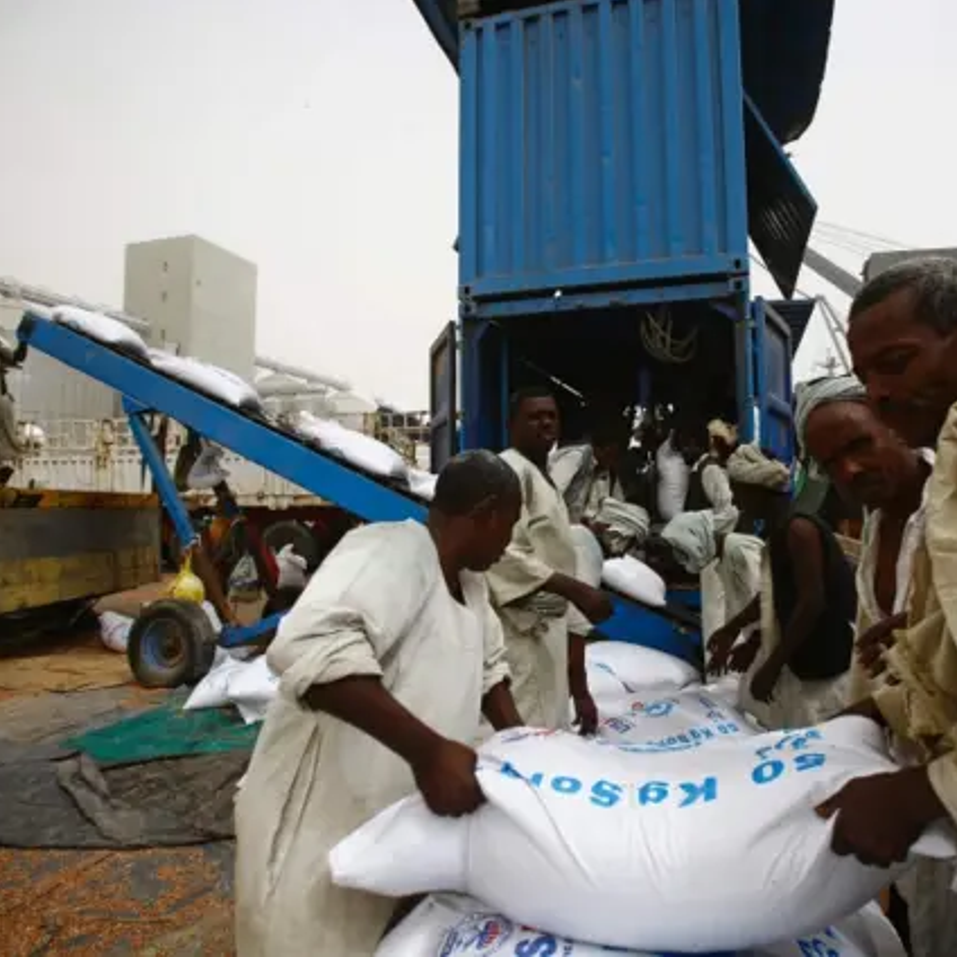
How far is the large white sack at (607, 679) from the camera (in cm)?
350.8
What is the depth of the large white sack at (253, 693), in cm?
403.3
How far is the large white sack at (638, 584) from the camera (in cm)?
402.0
